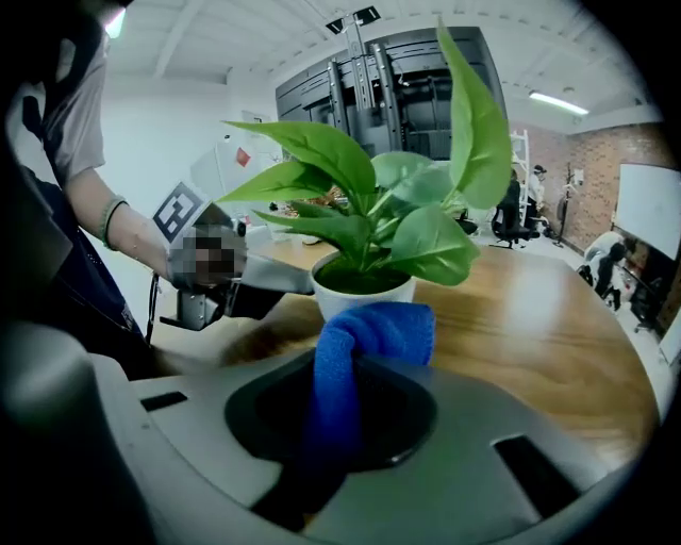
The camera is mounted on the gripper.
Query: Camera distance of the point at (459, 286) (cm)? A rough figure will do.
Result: The camera sees the point at (459, 286) at a depth of 22 centimeters.
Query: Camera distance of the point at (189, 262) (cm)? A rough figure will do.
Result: The camera sees the point at (189, 262) at a depth of 12 centimeters.
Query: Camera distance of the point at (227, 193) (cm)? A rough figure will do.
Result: The camera sees the point at (227, 193) at a depth of 114 centimeters.
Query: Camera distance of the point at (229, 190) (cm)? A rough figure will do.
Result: The camera sees the point at (229, 190) at a depth of 115 centimeters.
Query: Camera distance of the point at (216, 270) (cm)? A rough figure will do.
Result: The camera sees the point at (216, 270) at a depth of 14 centimeters.
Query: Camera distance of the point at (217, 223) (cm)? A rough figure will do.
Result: The camera sees the point at (217, 223) at a depth of 15 centimeters.
